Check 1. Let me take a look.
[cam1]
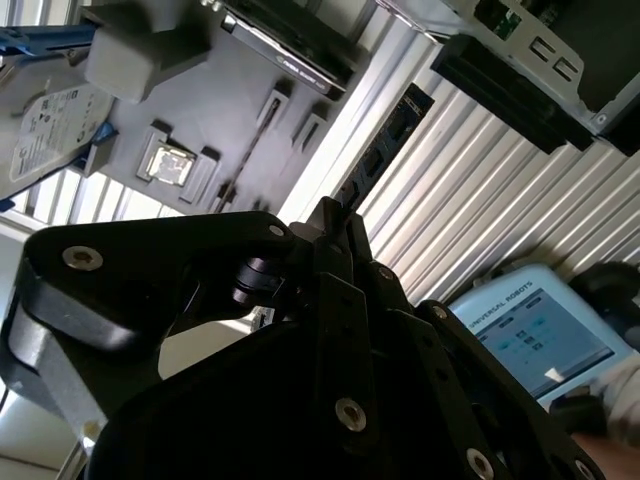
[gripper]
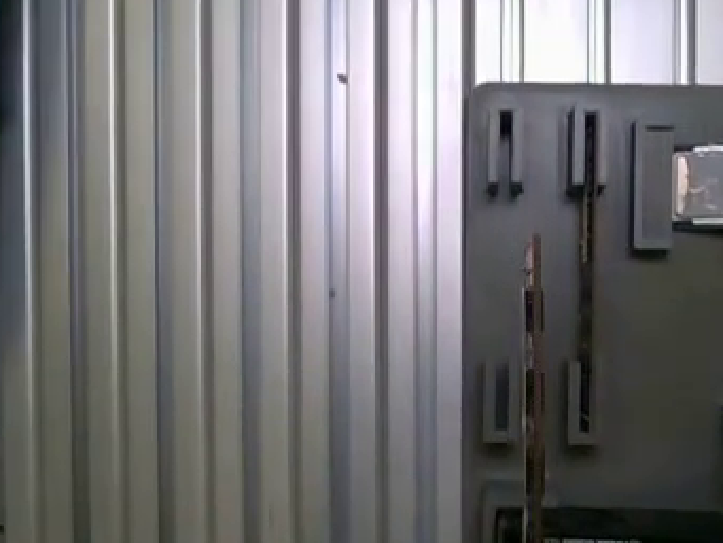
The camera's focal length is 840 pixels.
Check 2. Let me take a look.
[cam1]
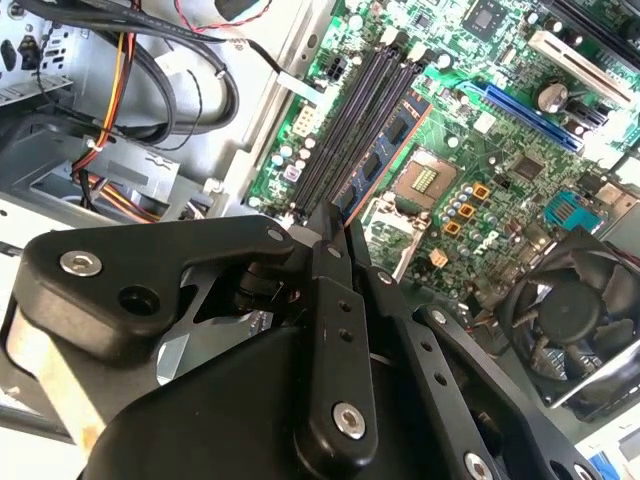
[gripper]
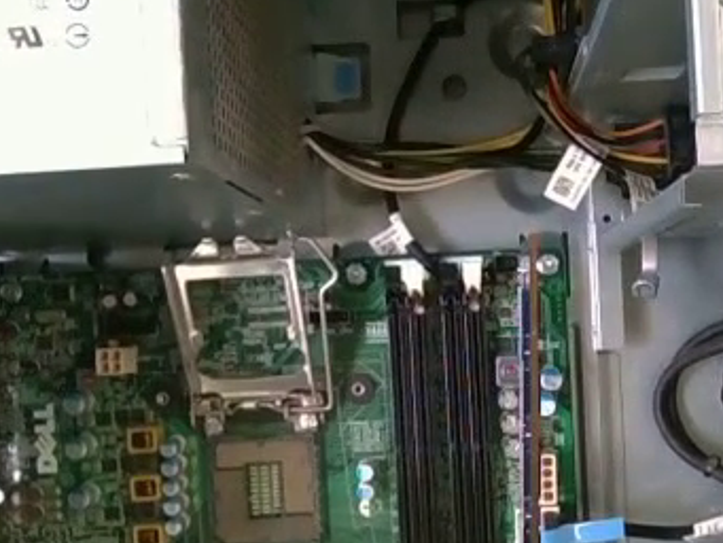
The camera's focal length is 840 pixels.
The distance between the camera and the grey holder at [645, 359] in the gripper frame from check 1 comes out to 35.8 centimetres.
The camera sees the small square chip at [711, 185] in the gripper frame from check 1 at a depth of 35.1 centimetres.
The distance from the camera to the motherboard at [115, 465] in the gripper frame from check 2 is 33.0 centimetres.
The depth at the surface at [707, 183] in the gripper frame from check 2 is 18.0 centimetres.
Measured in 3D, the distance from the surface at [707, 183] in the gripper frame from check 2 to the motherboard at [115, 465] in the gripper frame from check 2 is 24.6 centimetres.
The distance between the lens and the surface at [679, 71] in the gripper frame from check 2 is 25.2 centimetres.
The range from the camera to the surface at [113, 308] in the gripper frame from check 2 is 33.2 centimetres.
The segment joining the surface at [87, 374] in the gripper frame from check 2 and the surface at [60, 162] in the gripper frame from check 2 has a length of 16.0 centimetres.
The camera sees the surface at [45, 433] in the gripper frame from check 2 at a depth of 33.5 centimetres.
